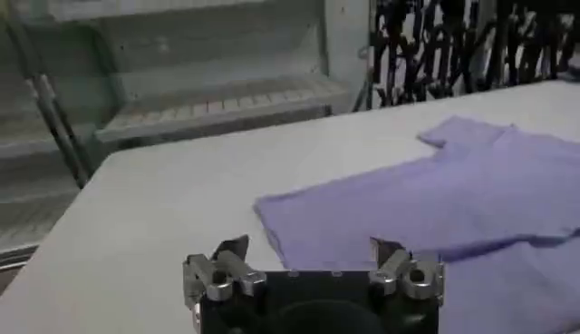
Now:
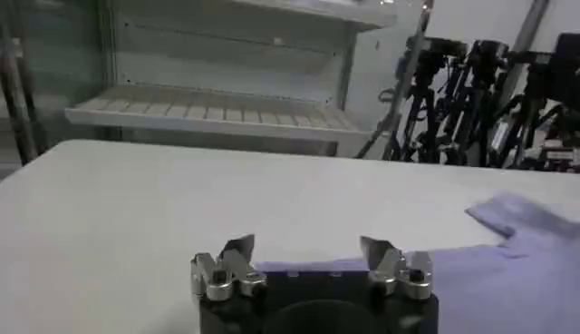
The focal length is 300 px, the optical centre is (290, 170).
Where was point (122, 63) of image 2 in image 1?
[127, 81]
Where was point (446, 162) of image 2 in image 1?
[433, 99]
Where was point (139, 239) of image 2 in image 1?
[180, 202]
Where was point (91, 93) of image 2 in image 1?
[110, 113]
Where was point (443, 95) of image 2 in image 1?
[413, 40]
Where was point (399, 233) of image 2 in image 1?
[359, 163]
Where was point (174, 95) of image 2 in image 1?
[177, 99]
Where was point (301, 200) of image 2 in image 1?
[287, 156]
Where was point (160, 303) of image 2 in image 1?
[203, 230]
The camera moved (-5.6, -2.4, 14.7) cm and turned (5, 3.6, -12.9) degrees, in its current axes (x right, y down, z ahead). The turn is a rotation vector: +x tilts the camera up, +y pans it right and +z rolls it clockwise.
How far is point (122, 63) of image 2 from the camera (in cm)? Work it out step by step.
Same point in image 1: (127, 81)
Lens distortion: small
Corrected for the turn = (127, 81) rotated by (-5, -3.6, 12.9) degrees = (128, 70)
Parallax in y = 70 - 63 = 7 px, too small to triangulate
Estimated depth ≈ 110.3 cm
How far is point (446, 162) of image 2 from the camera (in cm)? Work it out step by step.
Same point in image 1: (433, 99)
Lens distortion: small
Corrected for the turn = (433, 99) rotated by (-5, -3.6, 12.9) degrees = (418, 158)
Parallax in x = 418 - 446 = -28 px
Pixels from centre = 418 - 290 = 128 px
Depth = (focal length * move right - pixels from centre * move ahead) / parallax = (300 * (-5.6) - 128 * 14.7) / (-28) = (-1680 - 1881.6) / (-28) = -3561.6 / (-28) = 127.2 cm
